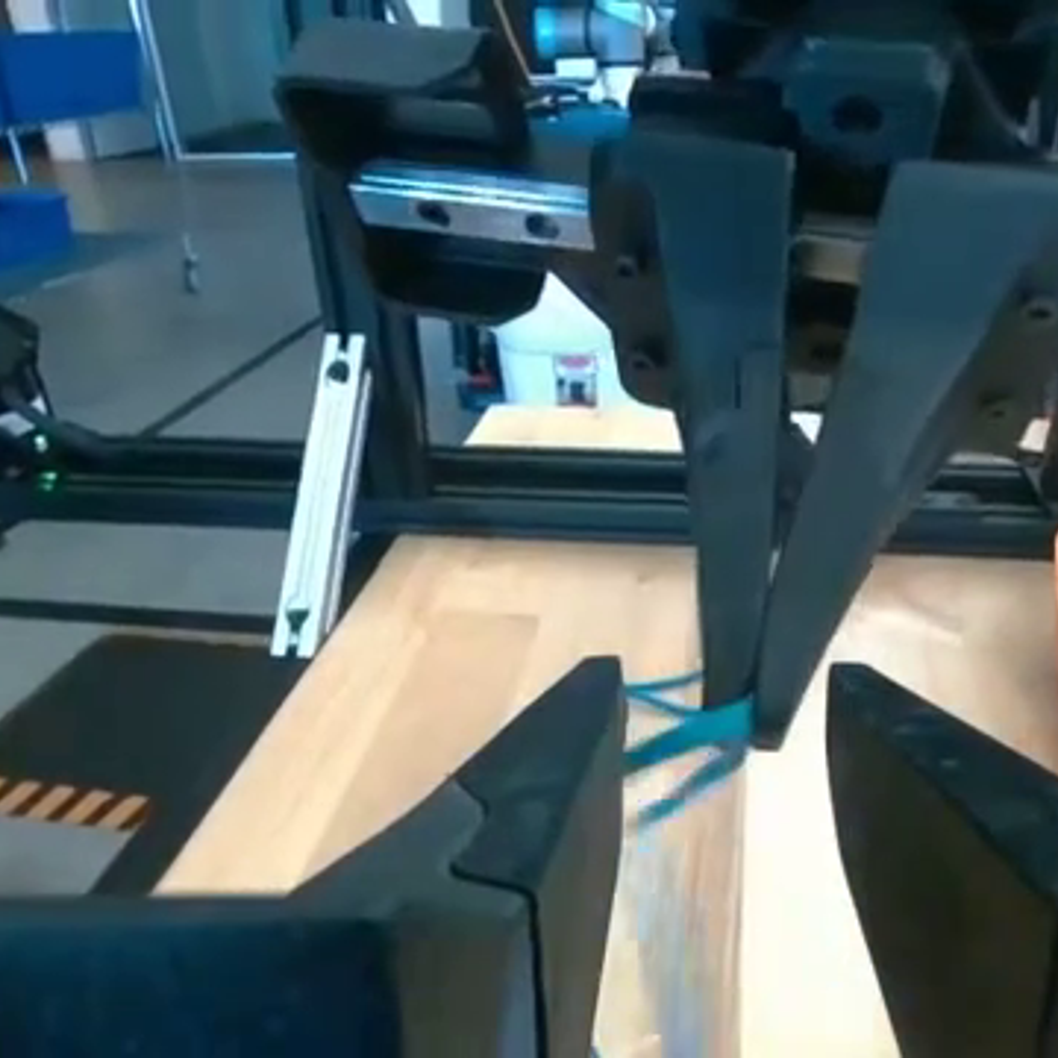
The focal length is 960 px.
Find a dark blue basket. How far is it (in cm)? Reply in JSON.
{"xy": [13, 233], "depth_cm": 322.9}
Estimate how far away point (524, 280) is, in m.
0.190
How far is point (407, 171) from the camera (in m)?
0.168
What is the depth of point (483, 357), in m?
2.247
